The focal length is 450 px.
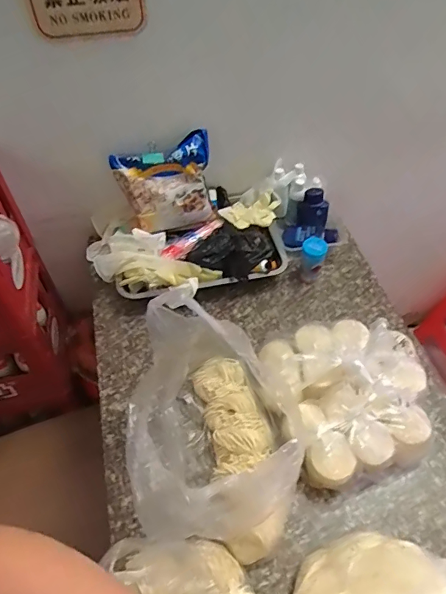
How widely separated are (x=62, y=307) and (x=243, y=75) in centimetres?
76.2

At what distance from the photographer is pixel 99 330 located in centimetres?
88.6

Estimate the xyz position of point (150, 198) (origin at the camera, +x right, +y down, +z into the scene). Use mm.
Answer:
(-148, -202, 916)

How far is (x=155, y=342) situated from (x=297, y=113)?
0.736 meters

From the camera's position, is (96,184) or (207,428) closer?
(207,428)

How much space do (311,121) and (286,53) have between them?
245 mm

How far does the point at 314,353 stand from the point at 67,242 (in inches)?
26.43

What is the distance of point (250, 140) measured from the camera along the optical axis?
1.026m

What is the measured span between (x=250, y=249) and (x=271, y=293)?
4.00 inches

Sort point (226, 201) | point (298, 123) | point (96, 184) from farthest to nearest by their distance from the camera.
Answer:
point (298, 123), point (226, 201), point (96, 184)

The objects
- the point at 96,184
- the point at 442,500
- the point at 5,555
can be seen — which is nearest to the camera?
the point at 5,555

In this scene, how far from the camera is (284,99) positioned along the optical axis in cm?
102.0

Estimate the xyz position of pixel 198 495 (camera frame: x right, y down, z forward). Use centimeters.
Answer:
(-3.1, 24.7, 55.3)

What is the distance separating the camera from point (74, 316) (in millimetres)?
1271

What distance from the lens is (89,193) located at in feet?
3.046

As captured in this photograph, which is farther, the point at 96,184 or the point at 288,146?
the point at 288,146

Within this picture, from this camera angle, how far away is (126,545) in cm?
57.8

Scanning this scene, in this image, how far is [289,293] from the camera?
0.929 m

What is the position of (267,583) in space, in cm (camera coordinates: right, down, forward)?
(6.2, 39.7, 61.6)

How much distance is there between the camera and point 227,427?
716mm

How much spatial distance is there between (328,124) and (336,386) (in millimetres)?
795

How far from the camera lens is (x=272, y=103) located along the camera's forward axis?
3.285 feet
